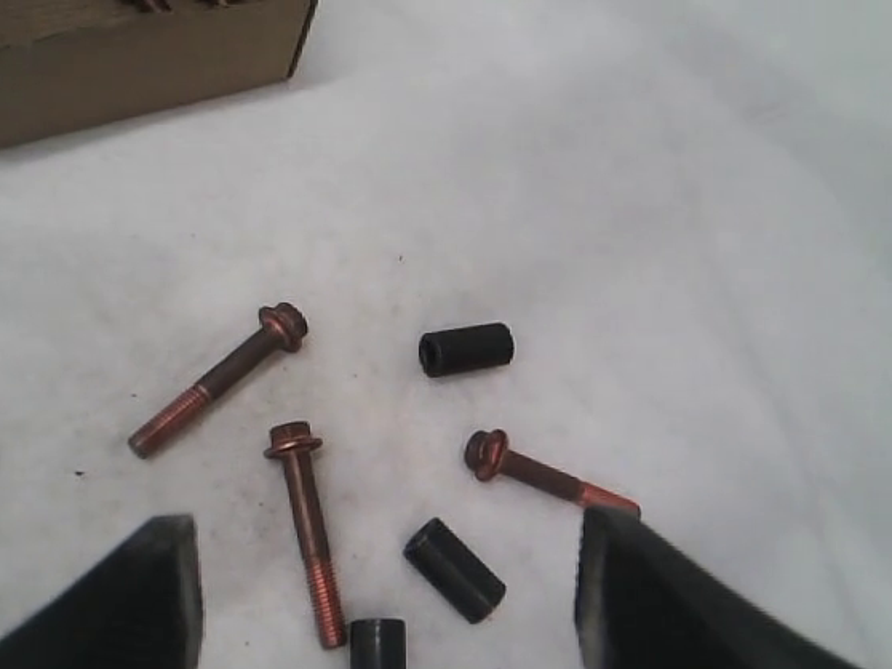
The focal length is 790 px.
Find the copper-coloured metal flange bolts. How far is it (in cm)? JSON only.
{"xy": [304, 530], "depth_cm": 26.0}
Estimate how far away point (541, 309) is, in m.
0.34
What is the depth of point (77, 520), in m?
0.25
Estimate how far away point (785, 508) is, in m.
0.34
